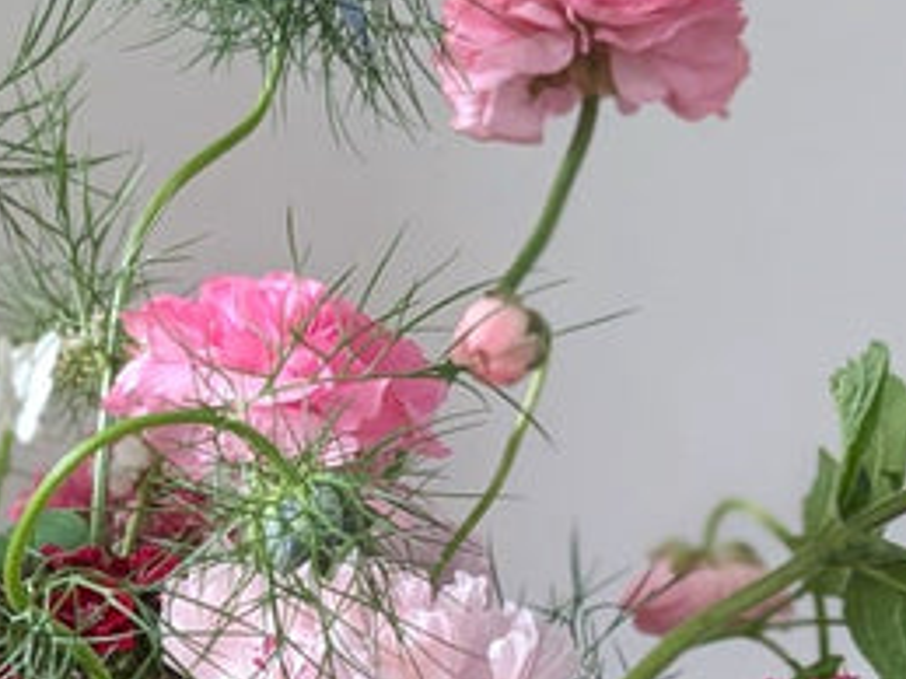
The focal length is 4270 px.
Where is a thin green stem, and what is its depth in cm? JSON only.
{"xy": [141, 246], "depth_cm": 78.8}
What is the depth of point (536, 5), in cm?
77.4
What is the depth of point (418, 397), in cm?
74.7
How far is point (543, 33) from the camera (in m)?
0.780
